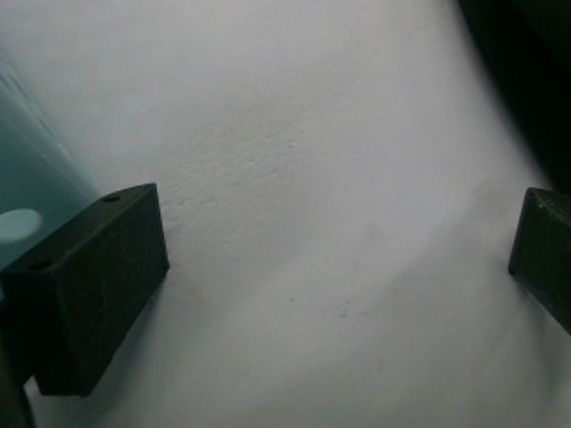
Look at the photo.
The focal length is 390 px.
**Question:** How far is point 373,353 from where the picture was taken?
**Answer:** 8.9 centimeters

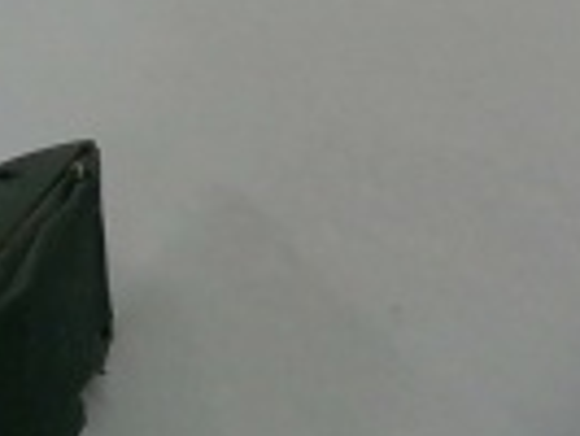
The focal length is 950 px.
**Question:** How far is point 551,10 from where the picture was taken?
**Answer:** 12.4 centimeters

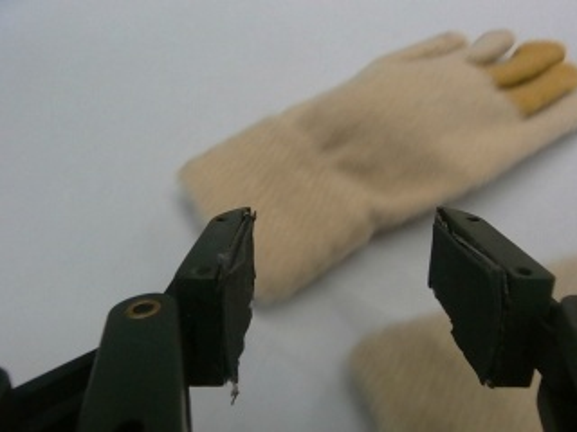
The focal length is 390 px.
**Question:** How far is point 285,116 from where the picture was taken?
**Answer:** 17.2 centimeters

